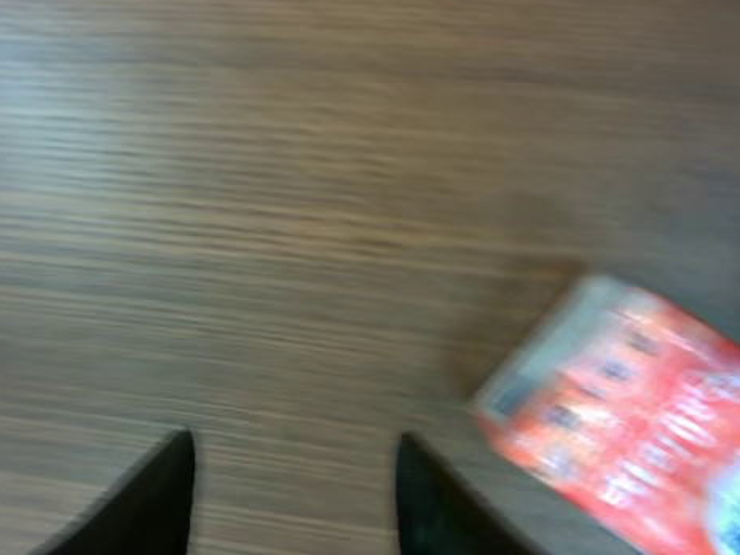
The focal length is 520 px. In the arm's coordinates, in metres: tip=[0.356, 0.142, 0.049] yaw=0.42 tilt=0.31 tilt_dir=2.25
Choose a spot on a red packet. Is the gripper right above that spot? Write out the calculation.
Red packet: pixel (699, 466)
Where the gripper would land: (311, 358)
Gap right in the image ≈ 0.090 m
Gap up in the image ≈ -0.013 m
Image right, in the arm's axes = (cos(yaw), sin(yaw)) = (cos(0.42), sin(0.42)) = (0.913, 0.408)
Image up, in the arm's axes = (-sin(yaw), cos(yaw)) = (-0.408, 0.913)
Move = gap right × image right + gap up × image up = 0.090 × (0.913, 0.408) + (-0.013) × (-0.408, 0.913) = (0.087, 0.025) m
New position = tip + move = (0.356, 0.142) + (0.087, 0.025) = (0.443, 0.167) m
Length of the move = √(0.087² + 0.025²) = 0.091 m
Lined up (within 0.02 m)? 0.091 ≥ 0.02, so no
